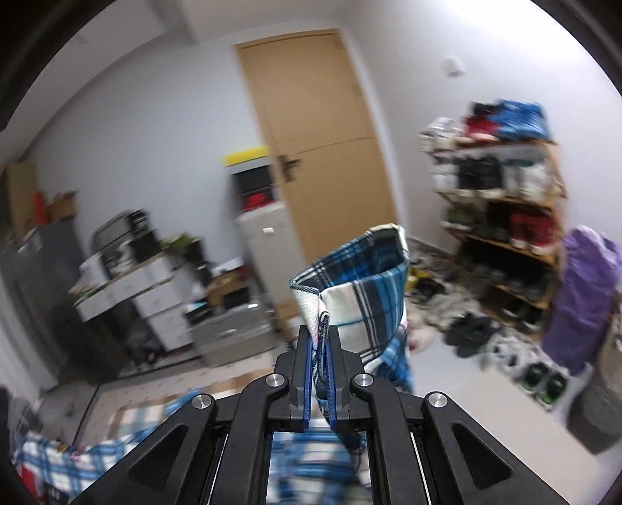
the surface at x=451, y=108 depth:
0.9m
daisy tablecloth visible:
false
shoe rack pixel:
x=502, y=217
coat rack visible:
false
